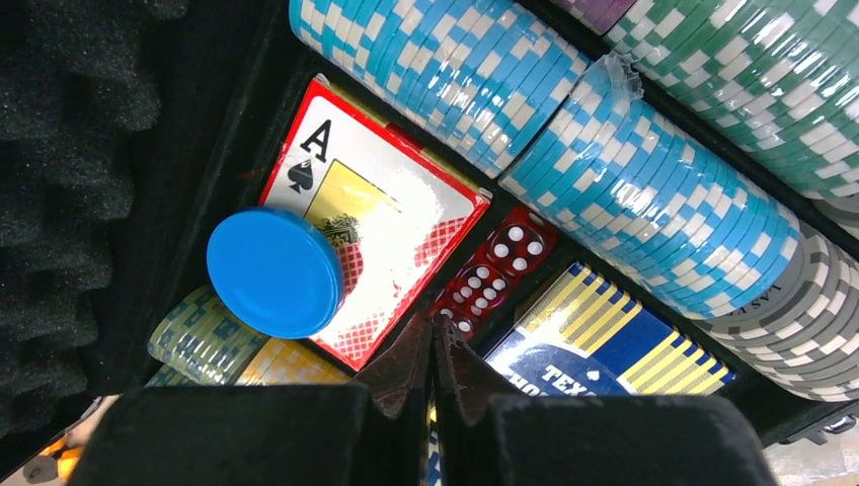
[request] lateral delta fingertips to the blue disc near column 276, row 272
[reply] 5.3 centimetres to the left to line up with the blue disc near column 276, row 272.
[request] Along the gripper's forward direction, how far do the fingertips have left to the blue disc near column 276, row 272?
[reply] I'd say 1.4 centimetres.
